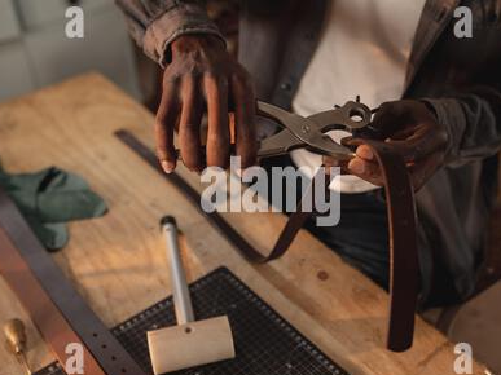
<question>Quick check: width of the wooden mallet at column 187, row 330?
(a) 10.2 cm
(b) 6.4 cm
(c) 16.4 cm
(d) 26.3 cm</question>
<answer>a</answer>
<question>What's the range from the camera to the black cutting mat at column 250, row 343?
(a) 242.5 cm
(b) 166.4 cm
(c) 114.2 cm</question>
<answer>c</answer>
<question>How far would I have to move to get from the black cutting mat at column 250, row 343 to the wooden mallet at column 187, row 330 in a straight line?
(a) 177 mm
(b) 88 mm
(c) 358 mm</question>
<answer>b</answer>
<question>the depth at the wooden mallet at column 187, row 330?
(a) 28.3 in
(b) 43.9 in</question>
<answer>b</answer>
